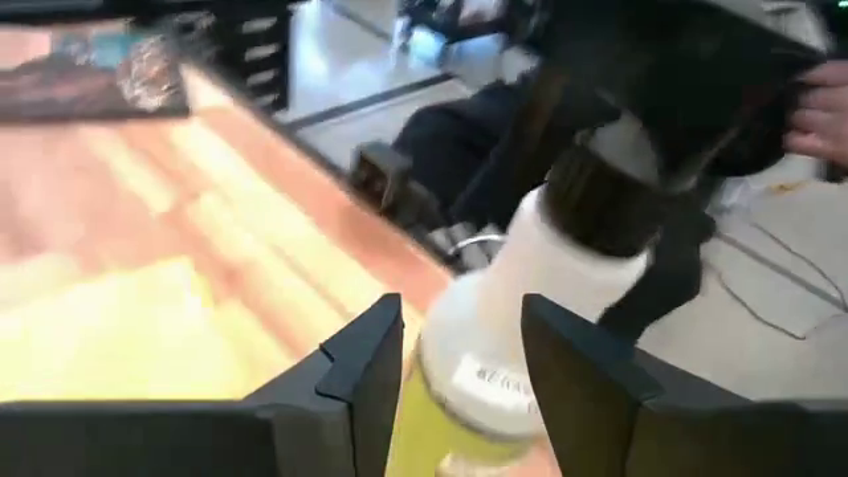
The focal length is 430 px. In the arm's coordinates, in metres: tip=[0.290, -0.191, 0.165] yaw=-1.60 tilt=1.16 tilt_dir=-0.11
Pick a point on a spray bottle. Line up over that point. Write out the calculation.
Spray bottle: pixel (482, 334)
Spot straight below the gripper: below the picture
Offset right in the picture ≈ 0.014 m
Offset up in the picture ≈ 0.015 m
Picture right, in the arm's axes = (cos(yaw), sin(yaw)) = (cos(-1.60), sin(-1.60)) = (-0.029, -1.000)
Picture up, in the arm's axes = (-sin(yaw), cos(yaw)) = (1.000, -0.029)
Move = offset right * picture right + offset up * picture up = 0.014 * (-0.029, -1.000) + 0.015 * (1.000, -0.029) = (0.015, -0.014) m
Target = tip + move = (0.290, -0.191) + (0.015, -0.014) = (0.305, -0.205) m
Length of the move = sqrt(0.015^2 + (-0.014)^2) = 0.021 m
Already lined up (within 0.02 m)? 0.021 >= 0.02, so no
